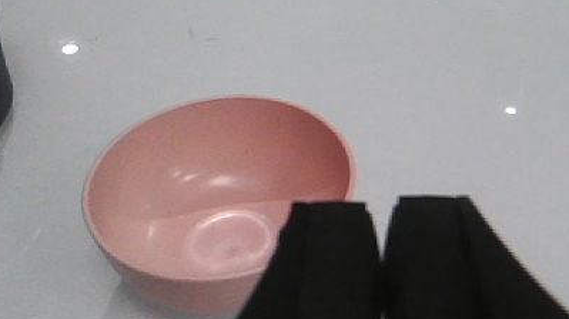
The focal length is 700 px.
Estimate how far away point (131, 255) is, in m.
0.354
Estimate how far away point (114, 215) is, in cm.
36.0
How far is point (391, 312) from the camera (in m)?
0.093
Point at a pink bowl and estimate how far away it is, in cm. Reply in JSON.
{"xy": [190, 194], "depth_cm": 38.3}
